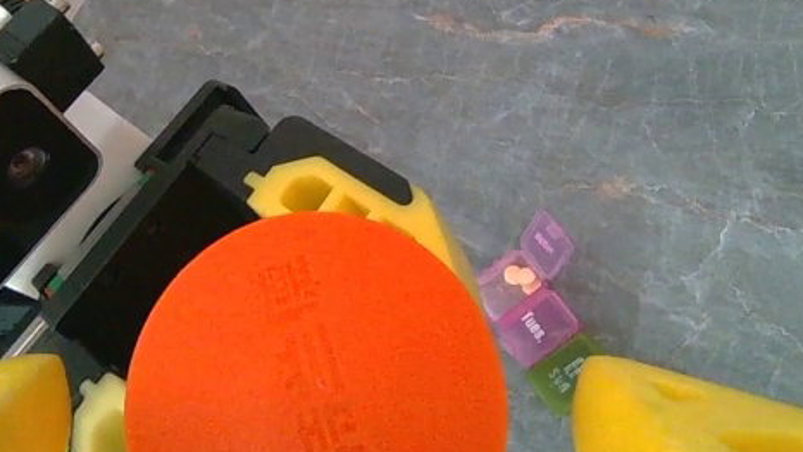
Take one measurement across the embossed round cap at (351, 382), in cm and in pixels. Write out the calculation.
True span ~ 4.9 cm
Endpoints: (128, 382), (504, 382)
Apparent span = 504 - 128 = 376 px
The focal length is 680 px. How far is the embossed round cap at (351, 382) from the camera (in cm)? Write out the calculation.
Distance from the camera = focal length * true span / apparent span = 680 * 4.9 / 376 = 8.9 cm
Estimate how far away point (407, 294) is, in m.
0.090
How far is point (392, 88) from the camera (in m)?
0.486
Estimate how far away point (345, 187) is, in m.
0.156
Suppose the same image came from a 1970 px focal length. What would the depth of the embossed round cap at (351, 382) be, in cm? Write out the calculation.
Distance from the camera = focal length * true span / apparent span = 1970 * 4.9 / 376 = 25.7 cm
